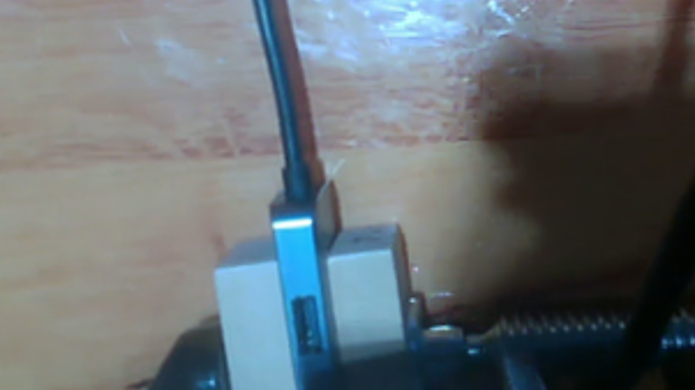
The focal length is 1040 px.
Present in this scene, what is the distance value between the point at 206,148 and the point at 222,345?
1.79 inches

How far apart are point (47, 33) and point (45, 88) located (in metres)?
0.013

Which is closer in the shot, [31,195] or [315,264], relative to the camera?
[315,264]

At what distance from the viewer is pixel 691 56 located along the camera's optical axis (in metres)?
0.229

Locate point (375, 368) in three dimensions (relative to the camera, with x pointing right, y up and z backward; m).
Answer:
(0.006, -0.037, -0.224)

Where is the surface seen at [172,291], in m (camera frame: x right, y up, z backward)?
(-0.041, -0.023, -0.252)

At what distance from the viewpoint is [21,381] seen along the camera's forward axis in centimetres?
26.0

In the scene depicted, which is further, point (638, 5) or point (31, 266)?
point (31, 266)

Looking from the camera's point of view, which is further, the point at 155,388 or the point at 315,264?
the point at 155,388

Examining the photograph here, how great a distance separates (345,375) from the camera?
224mm

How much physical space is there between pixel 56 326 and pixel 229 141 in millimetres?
61

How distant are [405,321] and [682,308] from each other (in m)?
0.062

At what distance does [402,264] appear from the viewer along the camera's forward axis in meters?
0.236

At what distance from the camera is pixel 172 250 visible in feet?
0.821

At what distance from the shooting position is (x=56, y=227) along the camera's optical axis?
0.825ft

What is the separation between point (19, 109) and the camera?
0.811ft

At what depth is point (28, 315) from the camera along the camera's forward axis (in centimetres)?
25.6

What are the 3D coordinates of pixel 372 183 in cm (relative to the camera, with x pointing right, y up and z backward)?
(0.6, 0.3, -24.2)

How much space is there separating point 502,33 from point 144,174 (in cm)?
8.9

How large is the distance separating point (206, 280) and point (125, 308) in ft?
0.067

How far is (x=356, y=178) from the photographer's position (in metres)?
0.243
